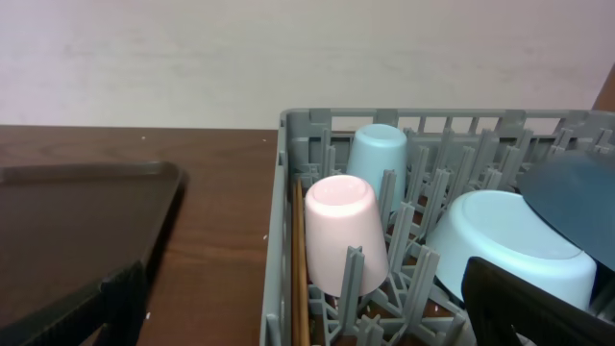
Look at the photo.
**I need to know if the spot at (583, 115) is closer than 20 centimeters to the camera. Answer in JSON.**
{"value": false}

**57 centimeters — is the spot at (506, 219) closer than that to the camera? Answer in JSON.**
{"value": true}

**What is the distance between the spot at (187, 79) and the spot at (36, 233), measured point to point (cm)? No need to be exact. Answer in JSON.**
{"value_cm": 33}

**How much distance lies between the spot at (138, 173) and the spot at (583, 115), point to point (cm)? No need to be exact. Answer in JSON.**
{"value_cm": 62}

